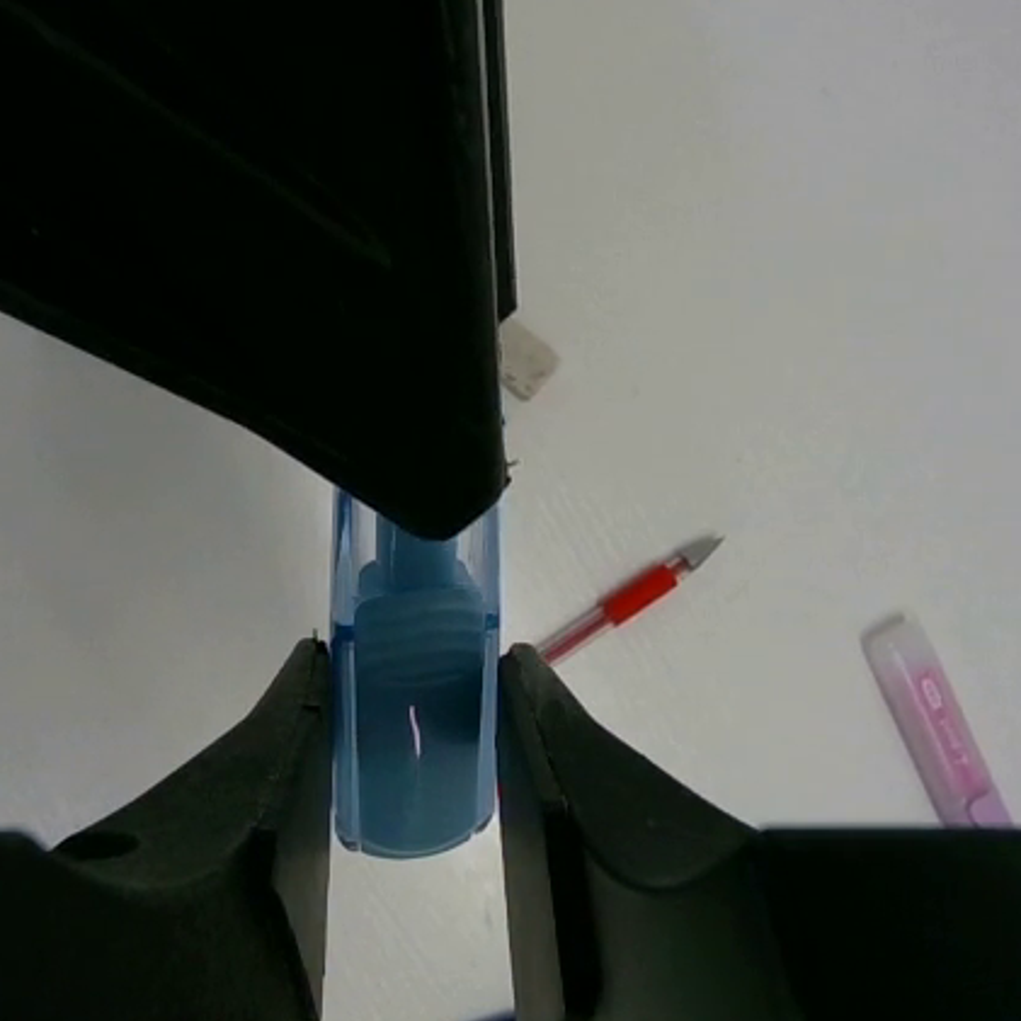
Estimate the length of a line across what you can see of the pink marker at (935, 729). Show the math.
True size ≈ 2.4 cm
Edges: (905, 743), (962, 717)
Size in the image = √((962 - 905)² + (743 - 717)²) = 63 px
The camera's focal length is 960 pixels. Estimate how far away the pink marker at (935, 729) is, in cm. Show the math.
Depth = focal length × true size / size in the image = 960 × 2.4 / 63 = 36.6 cm
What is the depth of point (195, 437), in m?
0.344
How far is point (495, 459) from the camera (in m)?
0.108
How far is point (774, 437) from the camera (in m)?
0.377
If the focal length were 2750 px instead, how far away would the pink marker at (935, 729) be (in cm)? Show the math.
Depth = focal length × true size / size in the image = 2750 × 2.4 / 63 = 104.8 cm
